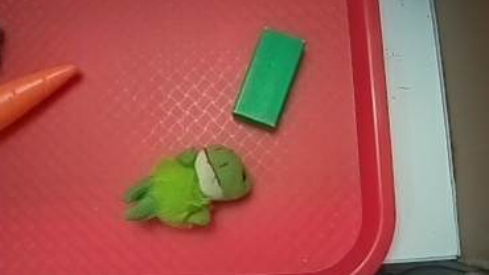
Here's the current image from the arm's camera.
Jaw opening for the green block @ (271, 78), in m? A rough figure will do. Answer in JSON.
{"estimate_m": 0.03}
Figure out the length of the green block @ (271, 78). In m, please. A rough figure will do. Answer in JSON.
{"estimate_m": 0.06}
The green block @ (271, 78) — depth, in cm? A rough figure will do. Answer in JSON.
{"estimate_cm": 29}
